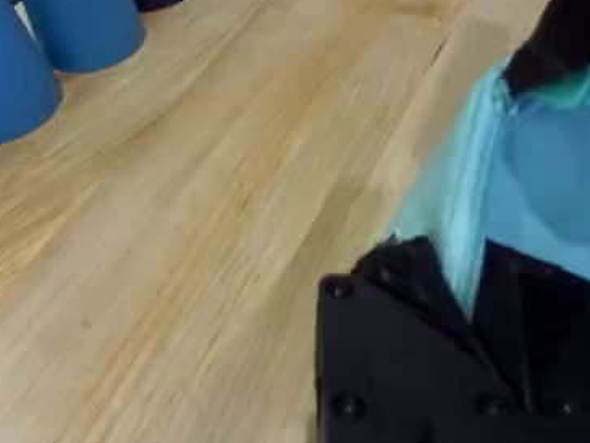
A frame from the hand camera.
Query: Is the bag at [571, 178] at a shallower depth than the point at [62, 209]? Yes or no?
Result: yes
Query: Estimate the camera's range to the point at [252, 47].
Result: 40.7 centimeters
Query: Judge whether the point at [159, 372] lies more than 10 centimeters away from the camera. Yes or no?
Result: yes
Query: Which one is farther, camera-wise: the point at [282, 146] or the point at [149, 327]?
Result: the point at [282, 146]
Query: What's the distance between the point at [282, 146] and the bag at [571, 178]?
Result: 17.5 centimeters
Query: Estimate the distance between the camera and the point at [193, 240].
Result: 30.7 centimeters
